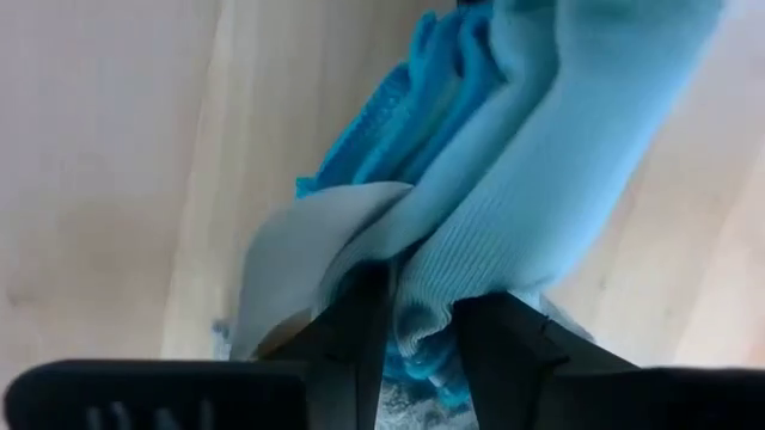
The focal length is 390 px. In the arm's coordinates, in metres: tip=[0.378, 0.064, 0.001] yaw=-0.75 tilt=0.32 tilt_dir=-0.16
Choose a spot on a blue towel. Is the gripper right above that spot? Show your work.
Blue towel: at (495, 225)
Spot straight below the gripper: (412, 277)
Error right in the picture: about 0.006 m
Error up in the picture: about 0.022 m
Picture right, in the arm's axes = (cos(yaw), sin(yaw)) = (cos(-0.75), sin(-0.75)) = (0.732, -0.682)
Picture up, in the arm's axes = (-sin(yaw), cos(yaw)) = (0.682, 0.732)
Move = error right * picture right + error up * picture up = 0.006 * (0.732, -0.682) + 0.022 * (0.682, 0.732) = (0.019, 0.012) m
Target = tip + move = (0.378, 0.064) + (0.019, 0.012) = (0.397, 0.076) m
Distance to move = sqrt(0.019^2 + 0.012^2) = 0.022 m
Lined up (within 0.02 m)? 0.022 >= 0.02, so no
